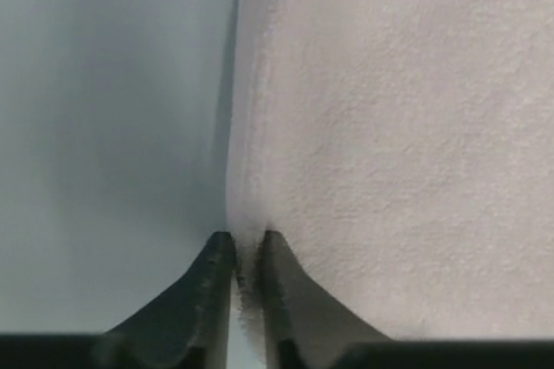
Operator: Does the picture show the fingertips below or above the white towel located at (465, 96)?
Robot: Below.
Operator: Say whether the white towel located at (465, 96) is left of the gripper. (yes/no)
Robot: No.
